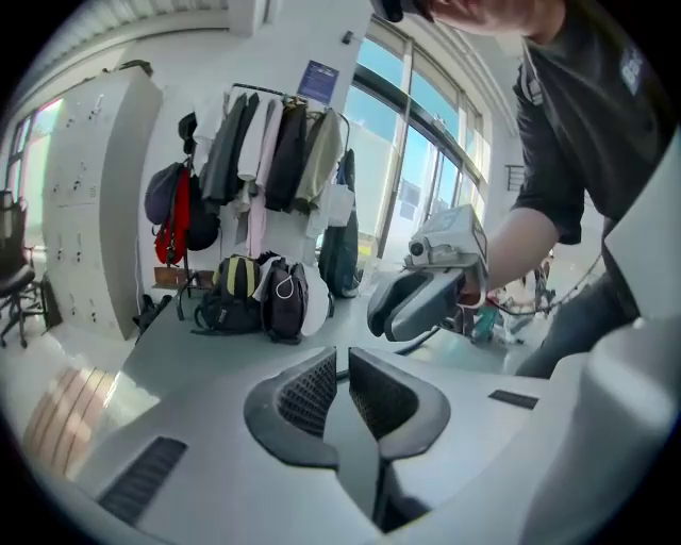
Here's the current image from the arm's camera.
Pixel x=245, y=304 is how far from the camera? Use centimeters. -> 79.8 cm.
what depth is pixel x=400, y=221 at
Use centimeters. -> 226.9 cm.
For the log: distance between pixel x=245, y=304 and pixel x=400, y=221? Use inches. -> 88.1 in.
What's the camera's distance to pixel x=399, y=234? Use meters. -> 2.335 m.
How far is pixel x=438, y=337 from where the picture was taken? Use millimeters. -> 1173 mm.
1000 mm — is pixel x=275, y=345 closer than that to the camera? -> Yes.
